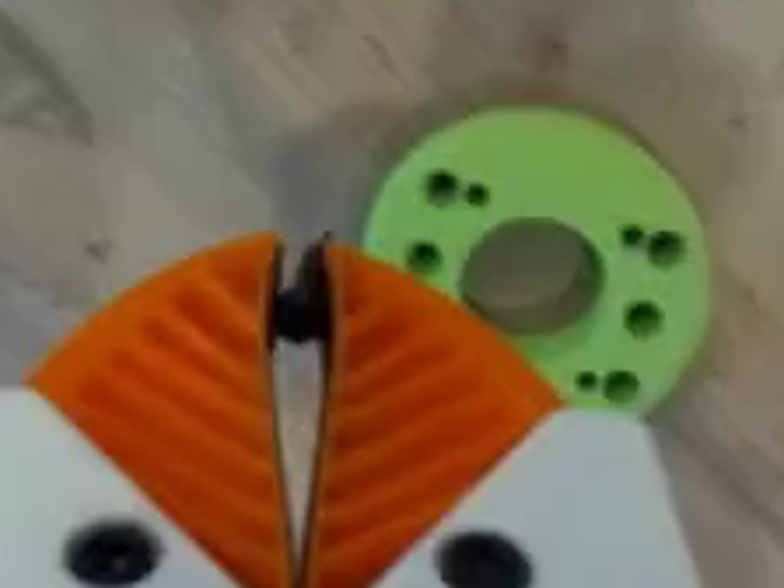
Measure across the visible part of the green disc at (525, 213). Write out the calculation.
Physical size ≈ 8.6 cm
Opposite edges: (426, 140), (699, 342)
Size in the image = √((699 - 426)² + (342 - 140)²) = 340 px
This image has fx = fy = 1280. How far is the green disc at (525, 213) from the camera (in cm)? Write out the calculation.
Distance = focal length × physical size / size in the image = 1280 × 8.6 / 340 = 32.4 cm
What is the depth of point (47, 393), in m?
0.141
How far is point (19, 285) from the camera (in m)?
0.362
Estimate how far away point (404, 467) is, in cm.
13.2
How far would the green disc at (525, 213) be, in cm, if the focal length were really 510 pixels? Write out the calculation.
Distance = focal length × physical size / size in the image = 510 × 8.6 / 340 = 12.9 cm
